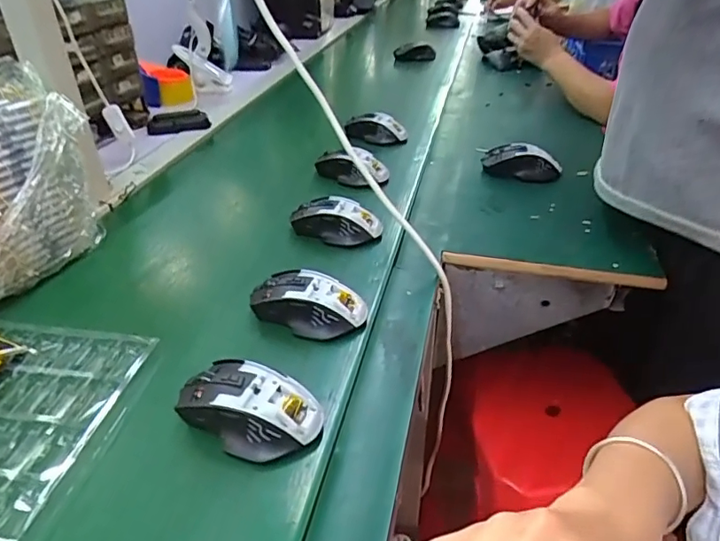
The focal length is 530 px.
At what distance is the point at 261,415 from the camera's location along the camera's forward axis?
1.281 ft

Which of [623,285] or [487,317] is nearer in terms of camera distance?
[623,285]

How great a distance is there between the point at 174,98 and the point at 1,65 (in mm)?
540

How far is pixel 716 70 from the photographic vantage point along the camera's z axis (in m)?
0.468

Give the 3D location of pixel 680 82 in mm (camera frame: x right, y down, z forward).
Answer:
(310, -182, 500)

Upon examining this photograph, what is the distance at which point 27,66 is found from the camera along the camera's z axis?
0.594 m

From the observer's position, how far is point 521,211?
0.714 meters

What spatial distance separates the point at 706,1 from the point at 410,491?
0.800 m

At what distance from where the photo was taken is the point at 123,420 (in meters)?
0.428

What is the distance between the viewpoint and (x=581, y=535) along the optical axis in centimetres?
18.8

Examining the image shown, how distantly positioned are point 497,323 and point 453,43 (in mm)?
1145

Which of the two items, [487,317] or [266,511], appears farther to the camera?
[487,317]

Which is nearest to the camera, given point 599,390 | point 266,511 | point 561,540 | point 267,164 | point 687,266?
point 561,540

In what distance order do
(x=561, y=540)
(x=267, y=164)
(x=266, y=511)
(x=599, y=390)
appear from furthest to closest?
(x=267, y=164) > (x=599, y=390) > (x=266, y=511) > (x=561, y=540)

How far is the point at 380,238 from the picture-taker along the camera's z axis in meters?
0.673

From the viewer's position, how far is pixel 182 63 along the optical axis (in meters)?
1.203

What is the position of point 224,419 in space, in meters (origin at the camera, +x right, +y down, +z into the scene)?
(-0.101, 0.112, 0.396)

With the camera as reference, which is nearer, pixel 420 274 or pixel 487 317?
pixel 420 274

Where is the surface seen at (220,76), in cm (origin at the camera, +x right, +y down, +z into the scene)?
(-31.3, -43.5, 119.2)

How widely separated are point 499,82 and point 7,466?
110.9cm

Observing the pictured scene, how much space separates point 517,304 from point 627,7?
35.02 inches

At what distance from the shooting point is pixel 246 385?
40.9 centimetres

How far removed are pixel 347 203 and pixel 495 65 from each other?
0.770m
